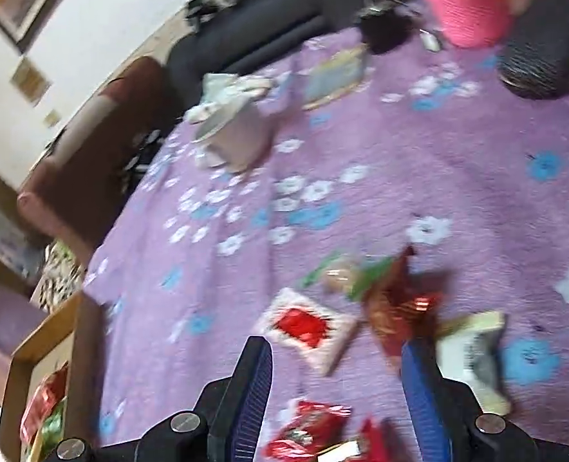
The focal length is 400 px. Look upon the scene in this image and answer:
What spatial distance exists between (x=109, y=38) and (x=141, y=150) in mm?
828

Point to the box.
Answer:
(44, 379)

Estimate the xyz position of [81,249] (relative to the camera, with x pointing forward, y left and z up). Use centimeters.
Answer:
(143.1, 81.5, -6.6)

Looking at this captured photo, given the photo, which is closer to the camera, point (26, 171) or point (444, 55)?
point (444, 55)

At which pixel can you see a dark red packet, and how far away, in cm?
(398, 309), 17.4 cm

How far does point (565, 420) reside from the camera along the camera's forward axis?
0.389ft

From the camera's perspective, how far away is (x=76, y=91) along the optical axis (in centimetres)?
212.2

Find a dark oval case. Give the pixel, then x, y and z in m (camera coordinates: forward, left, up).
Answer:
(550, 55), at (0.216, -0.186, 0.130)

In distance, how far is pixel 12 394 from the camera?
43.7cm

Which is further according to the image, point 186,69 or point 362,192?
point 186,69

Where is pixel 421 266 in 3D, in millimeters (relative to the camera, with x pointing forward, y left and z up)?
(220, -79, -20)

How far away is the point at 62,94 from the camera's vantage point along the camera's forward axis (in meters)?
2.156

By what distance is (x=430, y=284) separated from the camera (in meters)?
0.207

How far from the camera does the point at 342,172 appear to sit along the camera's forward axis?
0.325 m

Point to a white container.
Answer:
(237,135)

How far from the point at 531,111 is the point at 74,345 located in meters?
0.481

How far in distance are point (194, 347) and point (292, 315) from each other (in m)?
0.103

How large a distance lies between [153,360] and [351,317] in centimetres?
19.9

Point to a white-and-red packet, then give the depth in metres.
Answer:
(308,328), 0.233 metres

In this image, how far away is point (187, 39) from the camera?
159.3 cm

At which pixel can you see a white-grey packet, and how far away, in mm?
[472,354], 152 mm

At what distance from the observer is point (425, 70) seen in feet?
1.176

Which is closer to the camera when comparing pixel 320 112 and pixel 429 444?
pixel 429 444
